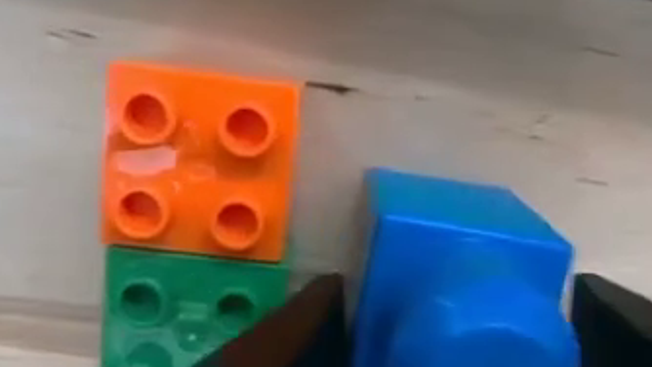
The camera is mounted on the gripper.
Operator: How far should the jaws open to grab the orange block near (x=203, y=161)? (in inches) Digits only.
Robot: 1.2
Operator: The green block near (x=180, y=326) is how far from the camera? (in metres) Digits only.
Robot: 0.116
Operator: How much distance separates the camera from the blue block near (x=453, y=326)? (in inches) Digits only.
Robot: 3.1
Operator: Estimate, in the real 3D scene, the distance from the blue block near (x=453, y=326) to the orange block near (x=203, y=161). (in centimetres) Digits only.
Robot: 5.6
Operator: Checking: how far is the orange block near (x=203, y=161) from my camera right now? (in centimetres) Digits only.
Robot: 11.0
